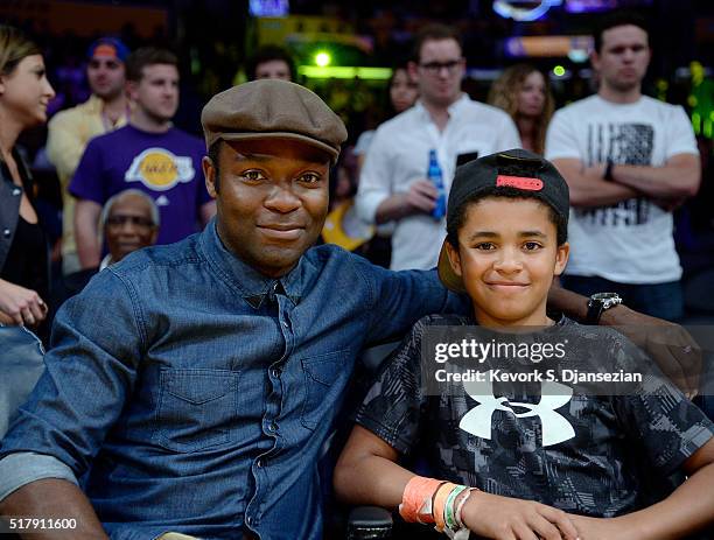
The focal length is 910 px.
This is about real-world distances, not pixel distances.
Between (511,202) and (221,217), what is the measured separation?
0.71 meters

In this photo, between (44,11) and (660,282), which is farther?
(44,11)

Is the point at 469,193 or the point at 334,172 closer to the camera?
the point at 469,193

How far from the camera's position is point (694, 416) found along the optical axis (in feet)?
6.84

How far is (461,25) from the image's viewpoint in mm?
14820

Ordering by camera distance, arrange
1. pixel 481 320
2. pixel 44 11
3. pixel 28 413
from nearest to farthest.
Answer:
pixel 28 413 < pixel 481 320 < pixel 44 11

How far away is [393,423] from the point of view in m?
2.26

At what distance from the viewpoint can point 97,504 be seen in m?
2.09

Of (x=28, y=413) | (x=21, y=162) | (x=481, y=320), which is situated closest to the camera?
(x=28, y=413)

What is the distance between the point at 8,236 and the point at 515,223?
6.00 ft

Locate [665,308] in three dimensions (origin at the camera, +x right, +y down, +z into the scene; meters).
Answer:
(1.34, 0.17, 3.97)

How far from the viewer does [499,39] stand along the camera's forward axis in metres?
14.8

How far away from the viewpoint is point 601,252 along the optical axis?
13.0ft

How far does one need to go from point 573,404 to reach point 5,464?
127cm

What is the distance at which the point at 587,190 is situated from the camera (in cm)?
387

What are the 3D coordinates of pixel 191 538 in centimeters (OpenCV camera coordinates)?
(-36, 58, 197)

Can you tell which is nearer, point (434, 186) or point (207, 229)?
point (207, 229)

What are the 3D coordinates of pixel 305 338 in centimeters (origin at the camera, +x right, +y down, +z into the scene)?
(-13, 17, 221)

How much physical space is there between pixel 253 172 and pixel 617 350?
968mm

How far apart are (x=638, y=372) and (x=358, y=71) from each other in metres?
11.3

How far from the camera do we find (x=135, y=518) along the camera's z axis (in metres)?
2.06

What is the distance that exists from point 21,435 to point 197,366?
40 cm

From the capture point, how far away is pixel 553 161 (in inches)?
158
